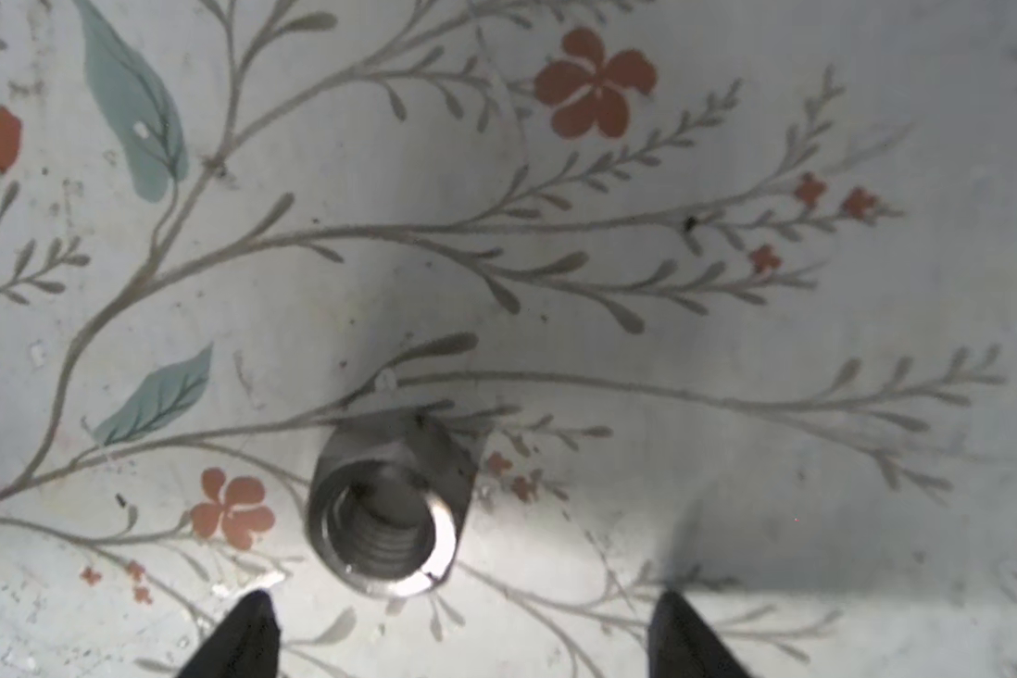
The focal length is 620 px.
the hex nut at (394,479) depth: 9.1 centimeters.
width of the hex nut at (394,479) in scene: 2.3 centimeters.
